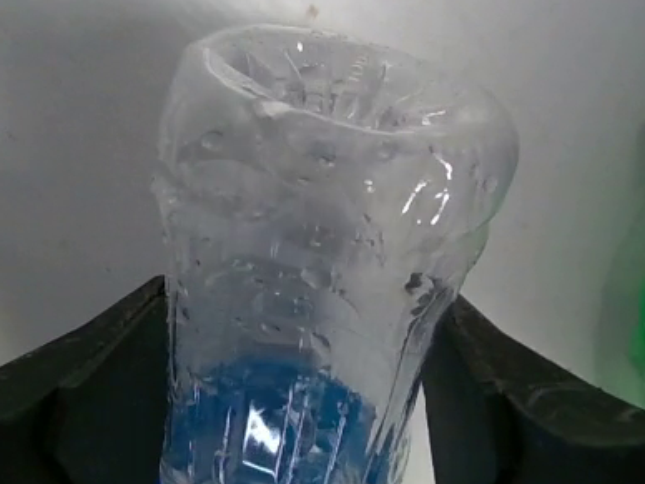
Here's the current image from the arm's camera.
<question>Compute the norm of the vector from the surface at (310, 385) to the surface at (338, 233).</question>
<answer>A straight line from the surface at (310, 385) to the surface at (338, 233) would be 0.031 m long.</answer>
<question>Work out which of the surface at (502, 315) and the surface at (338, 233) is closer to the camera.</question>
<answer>Measured from the camera, the closer of the surface at (502, 315) and the surface at (338, 233) is the surface at (338, 233).</answer>
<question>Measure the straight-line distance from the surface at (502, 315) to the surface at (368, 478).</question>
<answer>The straight-line distance between the surface at (502, 315) and the surface at (368, 478) is 0.086 m.</answer>
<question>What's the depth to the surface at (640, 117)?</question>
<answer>Measured from the camera, the surface at (640, 117) is 0.179 m away.</answer>
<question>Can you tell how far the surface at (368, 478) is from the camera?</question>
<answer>The camera sees the surface at (368, 478) at a depth of 0.140 m.</answer>
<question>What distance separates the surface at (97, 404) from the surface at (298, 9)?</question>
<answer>The vector from the surface at (97, 404) to the surface at (298, 9) has a length of 0.100 m.</answer>
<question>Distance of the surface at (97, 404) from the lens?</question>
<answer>Relative to the camera, the surface at (97, 404) sits at a depth of 0.092 m.</answer>
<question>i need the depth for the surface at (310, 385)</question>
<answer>The distance between the lens and the surface at (310, 385) is 0.131 m.</answer>
